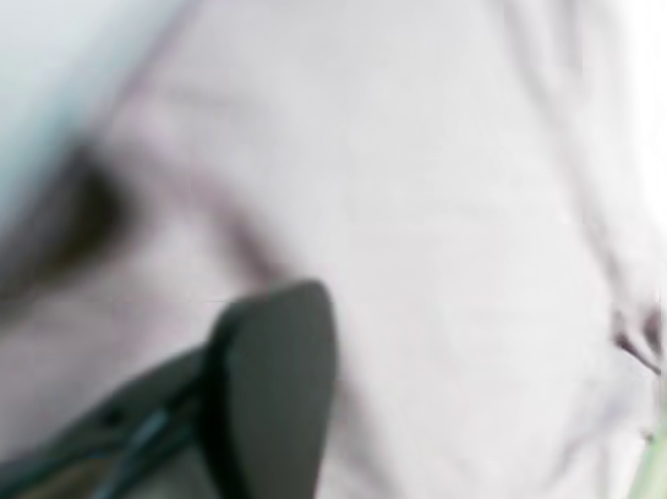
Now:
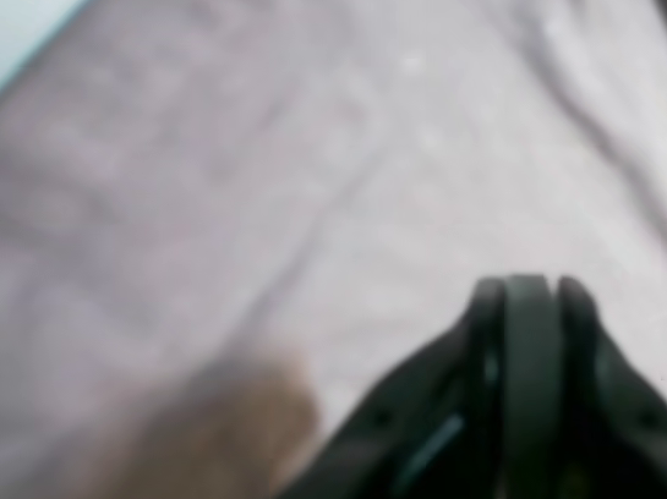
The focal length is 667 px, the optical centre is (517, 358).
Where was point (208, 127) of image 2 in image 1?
out of view
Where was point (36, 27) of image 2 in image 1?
out of view
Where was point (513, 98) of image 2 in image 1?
out of view
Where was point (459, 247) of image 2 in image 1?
out of view
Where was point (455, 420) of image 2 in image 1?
on the gripper
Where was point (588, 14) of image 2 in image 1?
out of view
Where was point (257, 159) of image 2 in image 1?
out of view
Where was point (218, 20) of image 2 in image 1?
out of view
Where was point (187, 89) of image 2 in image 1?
out of view
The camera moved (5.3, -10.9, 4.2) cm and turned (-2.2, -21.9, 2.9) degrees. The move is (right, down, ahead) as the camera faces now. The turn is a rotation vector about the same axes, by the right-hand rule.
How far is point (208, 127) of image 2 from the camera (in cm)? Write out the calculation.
Match in image 1: out of view, so can't triangulate
Depth: about 12.9 cm
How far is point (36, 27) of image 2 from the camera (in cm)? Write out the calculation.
Match in image 1: out of view, so can't triangulate
Depth: about 10.8 cm
